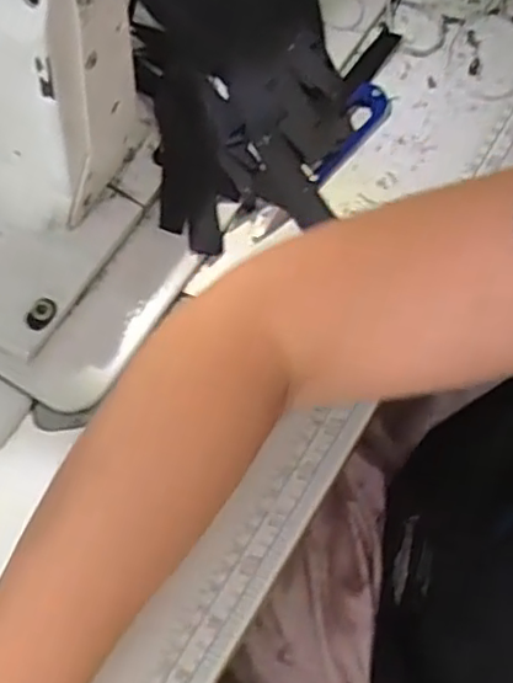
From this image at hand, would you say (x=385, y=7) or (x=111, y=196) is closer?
(x=111, y=196)

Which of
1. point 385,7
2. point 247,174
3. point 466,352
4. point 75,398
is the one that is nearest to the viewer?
point 466,352

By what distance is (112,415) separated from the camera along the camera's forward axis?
30.1 cm

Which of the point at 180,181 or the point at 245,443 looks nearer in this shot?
the point at 245,443

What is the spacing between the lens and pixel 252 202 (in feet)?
1.371

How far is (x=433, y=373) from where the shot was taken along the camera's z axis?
0.937ft

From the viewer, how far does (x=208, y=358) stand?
0.975 ft

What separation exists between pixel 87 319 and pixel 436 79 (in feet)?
0.793

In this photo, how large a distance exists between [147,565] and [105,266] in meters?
0.162

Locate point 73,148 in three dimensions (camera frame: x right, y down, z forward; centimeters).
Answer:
(-8.2, -8.6, 34.9)

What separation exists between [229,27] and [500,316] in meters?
0.244

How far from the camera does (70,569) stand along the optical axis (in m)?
0.297

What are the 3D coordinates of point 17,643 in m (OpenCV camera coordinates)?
(-0.090, 0.113, 0.287)

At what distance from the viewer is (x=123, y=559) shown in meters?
0.301

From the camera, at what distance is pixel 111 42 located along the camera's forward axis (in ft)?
1.067

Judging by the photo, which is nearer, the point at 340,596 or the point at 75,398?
the point at 75,398

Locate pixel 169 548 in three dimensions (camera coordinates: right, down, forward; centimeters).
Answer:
(-3.5, 8.2, 30.4)

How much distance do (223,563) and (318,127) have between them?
23.4cm

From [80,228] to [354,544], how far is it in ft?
0.898

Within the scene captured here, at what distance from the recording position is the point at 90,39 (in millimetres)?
307

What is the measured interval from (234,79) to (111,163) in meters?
0.085

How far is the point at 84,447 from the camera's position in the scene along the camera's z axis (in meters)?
0.302

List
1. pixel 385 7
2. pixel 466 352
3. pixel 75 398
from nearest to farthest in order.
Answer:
pixel 466 352 → pixel 75 398 → pixel 385 7
